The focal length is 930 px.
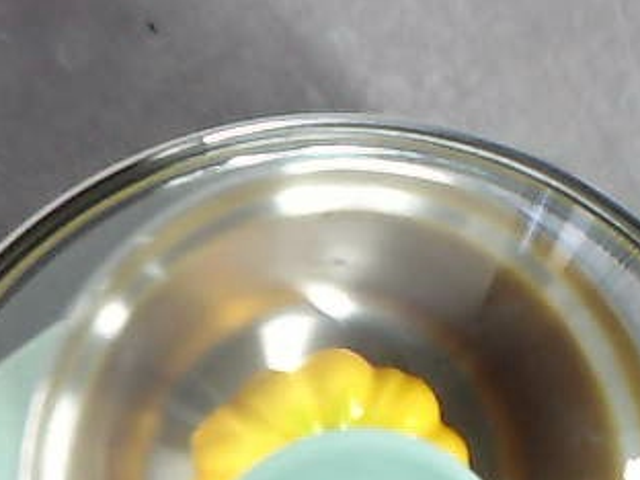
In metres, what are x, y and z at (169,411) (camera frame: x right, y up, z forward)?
(-0.028, -0.032, 0.171)

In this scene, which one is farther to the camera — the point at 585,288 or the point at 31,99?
the point at 31,99

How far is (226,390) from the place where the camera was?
0.177 m

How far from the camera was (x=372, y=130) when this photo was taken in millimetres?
165

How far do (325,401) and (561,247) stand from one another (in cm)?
5.5

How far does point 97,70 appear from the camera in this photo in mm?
383

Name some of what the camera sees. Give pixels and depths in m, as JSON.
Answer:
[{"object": "pumpkin", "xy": [310, 409], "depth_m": 0.181}]

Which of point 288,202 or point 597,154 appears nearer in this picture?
point 288,202

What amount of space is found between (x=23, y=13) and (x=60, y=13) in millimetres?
14

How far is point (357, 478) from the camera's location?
0.117 m

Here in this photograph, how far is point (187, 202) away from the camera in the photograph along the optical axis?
163 millimetres

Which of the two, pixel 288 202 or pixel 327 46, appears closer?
pixel 288 202

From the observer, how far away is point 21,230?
15.7 centimetres

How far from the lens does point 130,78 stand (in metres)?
0.384

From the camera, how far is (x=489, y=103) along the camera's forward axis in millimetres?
398

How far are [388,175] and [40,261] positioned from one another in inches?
2.41

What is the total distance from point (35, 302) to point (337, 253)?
0.175 ft

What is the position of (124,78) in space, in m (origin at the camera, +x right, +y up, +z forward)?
(-0.077, 0.063, 0.383)
